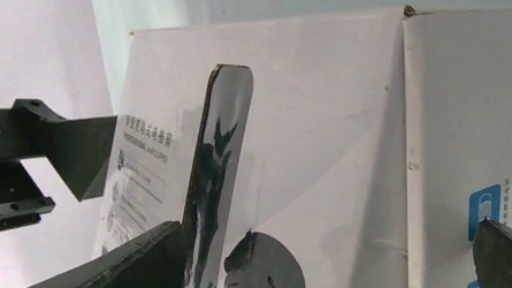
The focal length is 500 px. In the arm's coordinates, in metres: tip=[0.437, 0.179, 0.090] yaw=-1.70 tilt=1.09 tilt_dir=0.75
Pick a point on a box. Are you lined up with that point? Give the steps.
Box: at (331, 152)
Spot straight below the gripper: (329, 228)
Error right in the picture ≈ 0.002 m
Error up in the picture ≈ 0.024 m
Picture right, in the arm's axes = (cos(yaw), sin(yaw)) = (cos(-1.70), sin(-1.70)) = (-0.129, -0.992)
Picture up, in the arm's axes = (-sin(yaw), cos(yaw)) = (0.992, -0.129)
Move = error right * picture right + error up * picture up = 0.002 * (-0.129, -0.992) + 0.024 * (0.992, -0.129) = (0.024, -0.005) m
Target = tip + move = (0.437, 0.179) + (0.024, -0.005) = (0.461, 0.174) m
Distance to move = sqrt(0.024^2 + (-0.005)^2) = 0.025 m
Lined up (within 0.02 m)? 0.025 >= 0.02, so no
